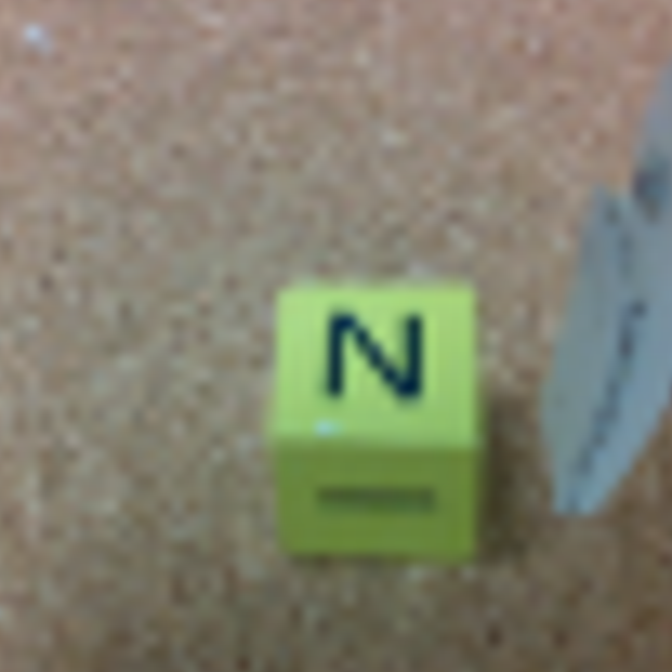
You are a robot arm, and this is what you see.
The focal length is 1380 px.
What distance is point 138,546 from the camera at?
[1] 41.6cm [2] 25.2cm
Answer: 2
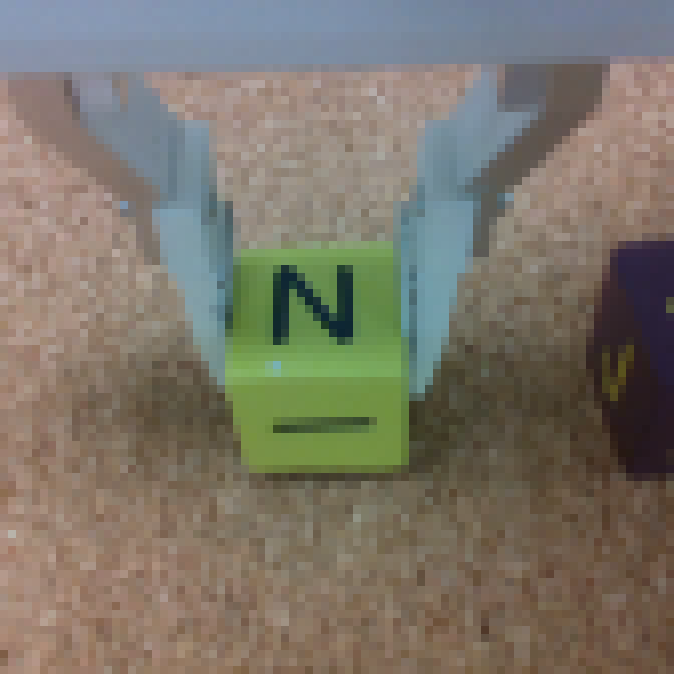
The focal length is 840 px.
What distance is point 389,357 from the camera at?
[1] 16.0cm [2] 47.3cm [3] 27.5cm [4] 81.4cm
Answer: 1
